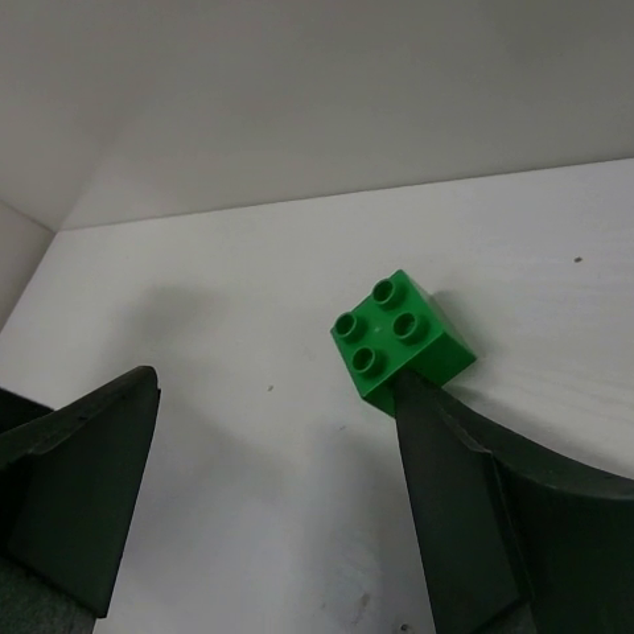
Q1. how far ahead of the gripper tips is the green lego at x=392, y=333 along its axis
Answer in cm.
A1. 1.0

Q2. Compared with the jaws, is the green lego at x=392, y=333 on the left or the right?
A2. right

